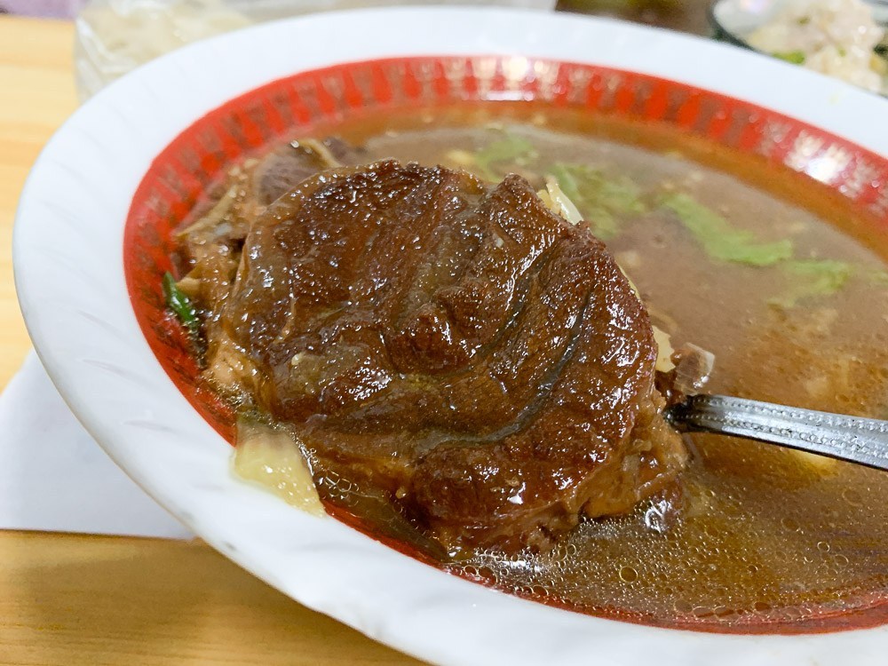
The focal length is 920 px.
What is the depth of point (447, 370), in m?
0.129
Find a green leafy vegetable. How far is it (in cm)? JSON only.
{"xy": [724, 234], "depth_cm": 19.3}
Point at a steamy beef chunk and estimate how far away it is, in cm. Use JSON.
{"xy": [449, 352], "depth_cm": 12.8}
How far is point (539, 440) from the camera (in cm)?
12.2
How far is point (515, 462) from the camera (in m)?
0.122
